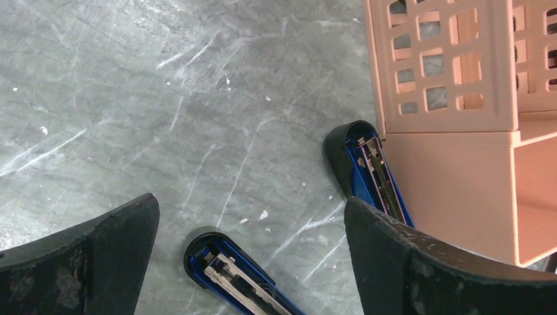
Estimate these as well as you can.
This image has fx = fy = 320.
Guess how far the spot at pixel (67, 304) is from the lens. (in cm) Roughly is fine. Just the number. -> 8
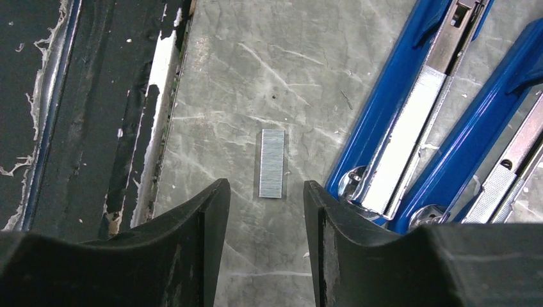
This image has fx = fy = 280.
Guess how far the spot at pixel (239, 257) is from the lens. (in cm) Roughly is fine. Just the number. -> 15
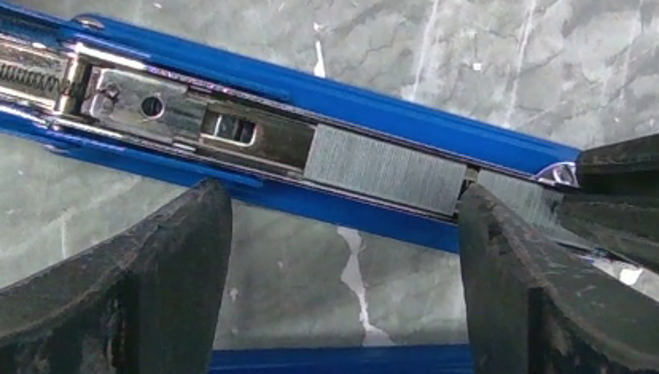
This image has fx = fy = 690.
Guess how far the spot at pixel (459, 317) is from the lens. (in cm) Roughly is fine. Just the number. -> 19
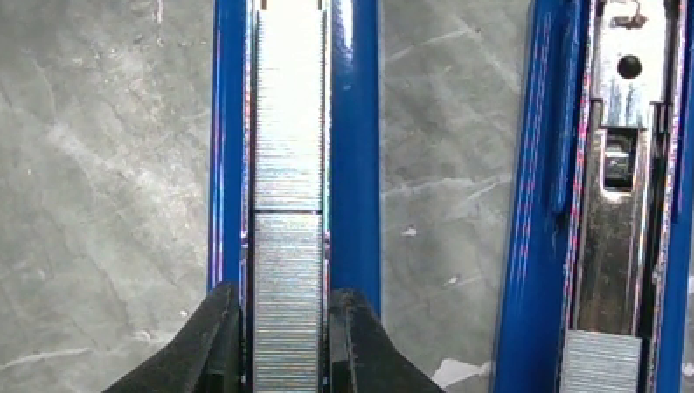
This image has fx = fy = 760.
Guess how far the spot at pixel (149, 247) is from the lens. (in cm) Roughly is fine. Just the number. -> 17
